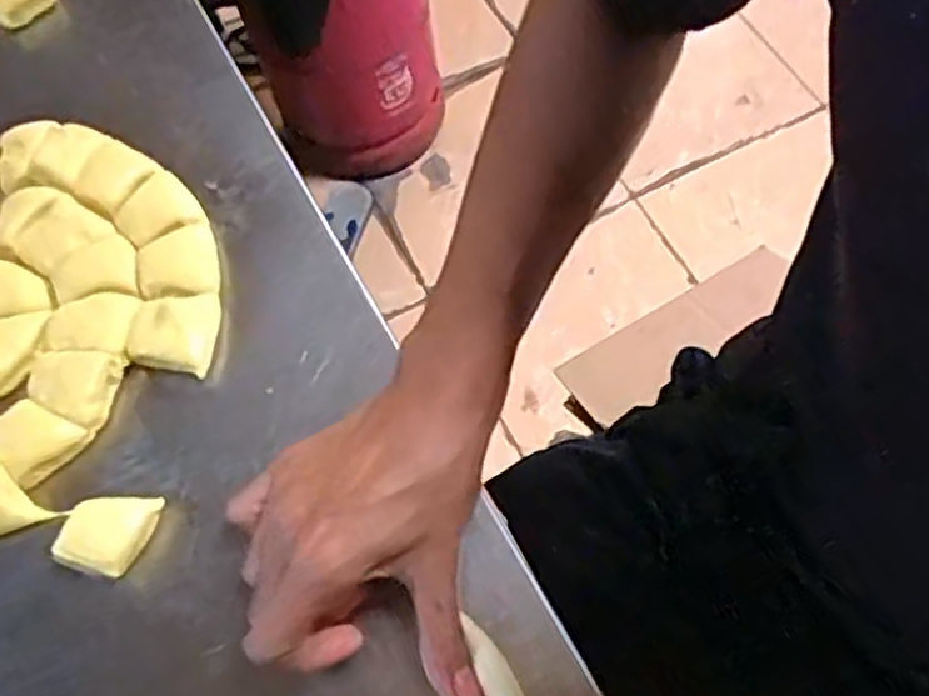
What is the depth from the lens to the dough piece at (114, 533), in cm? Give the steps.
Edges: (52, 558), (163, 498)
Physical size parallel to the image plane ≈ 6.1 cm
Apparent size = √((163 − 52)² + (558 − 498)²) = 126 px
Focal length ≈ 870 px
Depth = focal length × physical size ÷ apparent size = 870 × 6.1 ÷ 126 = 42.1 cm
